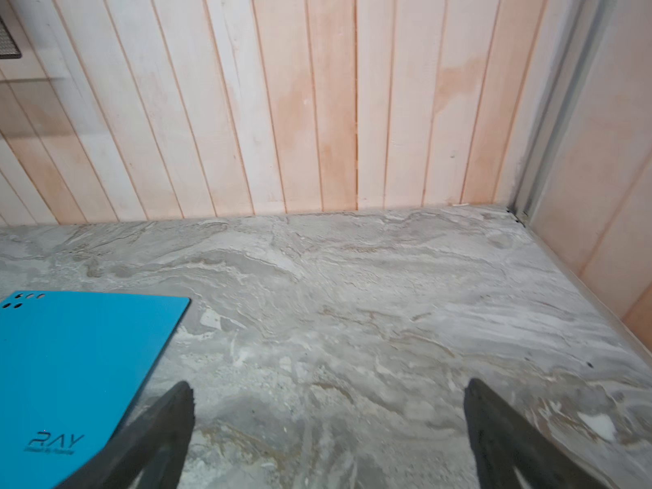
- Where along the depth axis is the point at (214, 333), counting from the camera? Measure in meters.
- Roughly 0.303 meters
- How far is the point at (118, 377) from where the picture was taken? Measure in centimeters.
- Roughly 26.7 centimeters
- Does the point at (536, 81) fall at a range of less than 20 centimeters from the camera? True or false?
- False
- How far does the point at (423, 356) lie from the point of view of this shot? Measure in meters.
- Roughly 0.263 meters
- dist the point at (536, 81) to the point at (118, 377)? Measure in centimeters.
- Roughly 62.6 centimeters
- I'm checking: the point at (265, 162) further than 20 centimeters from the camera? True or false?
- True
